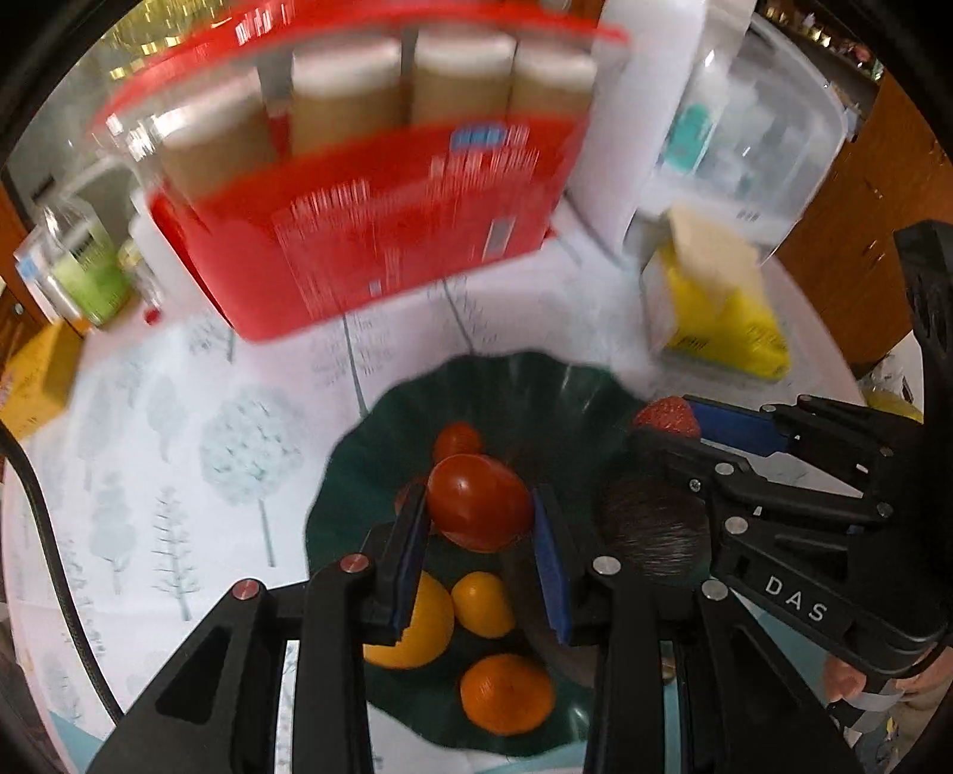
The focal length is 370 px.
Suppose a robot labels objects in order along a horizontal pass, and the red tomato at (477, 501) gets a later label than the red pack. Did it start at the right or left? left
If the red tomato at (477, 501) and the red pack swapped places, which one would move rightward in the picture, the red pack or the red tomato at (477, 501)? the red pack
If a level laser beam moves upward across the image from its bottom, which of the red tomato at (477, 501) or the red pack does it cross first? the red tomato
